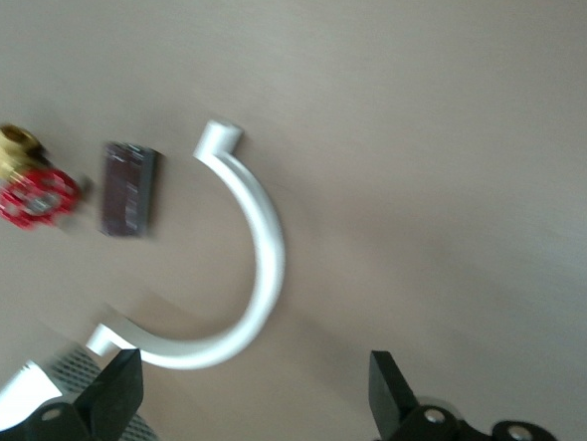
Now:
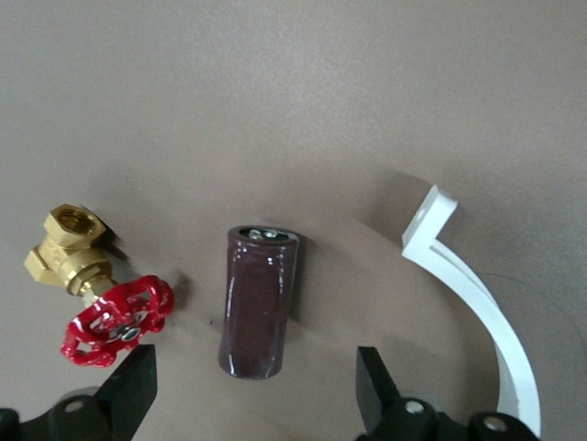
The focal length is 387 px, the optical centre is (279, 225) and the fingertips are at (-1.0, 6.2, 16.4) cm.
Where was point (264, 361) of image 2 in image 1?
[125, 226]
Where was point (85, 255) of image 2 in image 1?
[21, 158]
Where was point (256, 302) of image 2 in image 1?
[119, 187]
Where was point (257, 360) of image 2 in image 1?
[120, 225]
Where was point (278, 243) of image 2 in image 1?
[136, 150]
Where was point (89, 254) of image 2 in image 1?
[24, 158]
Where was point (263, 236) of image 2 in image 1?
[127, 146]
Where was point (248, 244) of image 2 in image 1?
[115, 149]
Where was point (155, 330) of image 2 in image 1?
[64, 211]
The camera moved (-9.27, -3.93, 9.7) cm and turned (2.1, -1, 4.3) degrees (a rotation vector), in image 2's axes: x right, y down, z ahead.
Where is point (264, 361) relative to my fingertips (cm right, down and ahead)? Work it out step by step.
Same point in image 1: (125, 226)
Lens distortion: small
Corrected for the turn = (125, 226) rotated by (-2.1, 1, -4.3) degrees = (134, 251)
Parallax in x = 134 - 264 = -130 px
Pixels from centre = 134 - 279 = -145 px
Depth = (focal length × move right - pixels from centre × move ahead) / parallax = (387 × (-9.27) - (-145) × 9.7) / (-130) = (-3587.49 - (-1406.5)) / (-130) = -2180.99 / (-130) = 16.8 cm
Right of the camera = (x - centre x) × depth / focal length = (264 - 279) × 16.8 / 387 = -0.7 cm
Down from the camera = (y - centre y) × depth / focal length = (361 - 225) × 16.8 / 387 = 5.9 cm
From the fingertips = (right, down, depth) - fingertips = (-0.7, 5.9, 16.8) - (-1.0, 6.2, 16.4) = (0.3, -0.3, 0.4) cm
Between the fingers? yes
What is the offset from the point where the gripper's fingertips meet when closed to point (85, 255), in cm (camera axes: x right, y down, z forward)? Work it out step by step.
Same point in image 1: (21, 158)
Lens distortion: small
Corrected for the turn = (21, 158) rotated by (-2.1, 1, -4.3) degrees = (28, 192)
Parallax in y = 192 - 255 = -63 px
Pixels from centre = 192 - 225 = -33 px
Depth = (focal length × move down - pixels from centre × move ahead) / parallax = (387 × (-3.93) - (-33) × 9.7) / (-63) = (-1520.91 - (-320.1)) / (-63) = -1200.81 / (-63) = 19.1 cm
Right of the camera = (x - centre x) × depth / focal length = (85 - 279) × 19.1 / 387 = -9.6 cm
Down from the camera = (y - centre y) × depth / focal length = (255 - 225) × 19.1 / 387 = 1.5 cm
From the fingertips = (right, down, depth) - fingertips = (-9.6, 1.5, 19.1) - (-1.0, 6.2, 16.4) = (-8.6, -4.7, 2.7) cm
Between the fingers? no
